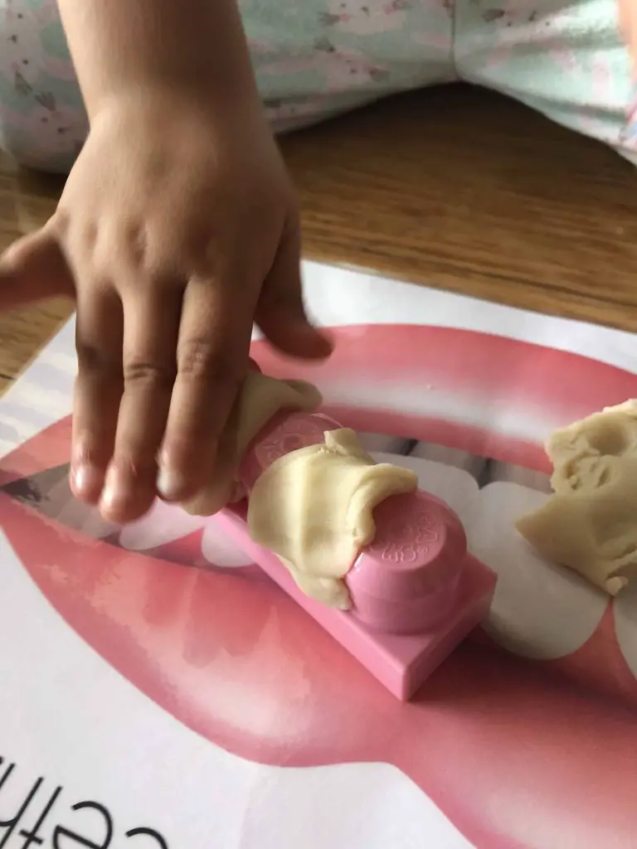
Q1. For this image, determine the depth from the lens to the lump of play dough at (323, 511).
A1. 0.261 metres

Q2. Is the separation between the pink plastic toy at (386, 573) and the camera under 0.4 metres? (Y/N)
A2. Y

